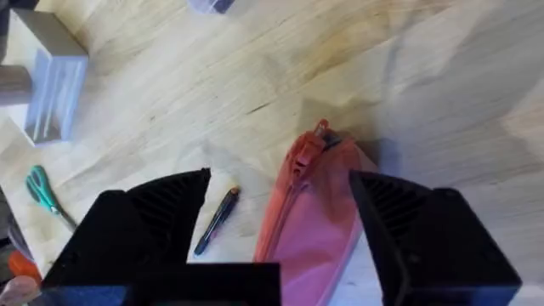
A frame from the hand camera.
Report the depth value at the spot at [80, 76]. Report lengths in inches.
19.0 inches

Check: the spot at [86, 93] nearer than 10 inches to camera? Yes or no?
No

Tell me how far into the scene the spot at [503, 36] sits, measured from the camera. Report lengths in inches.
8.7 inches

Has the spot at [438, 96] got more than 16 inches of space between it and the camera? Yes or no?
No

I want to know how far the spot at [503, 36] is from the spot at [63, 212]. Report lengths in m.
0.754 metres

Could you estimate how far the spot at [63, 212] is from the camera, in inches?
24.9 inches

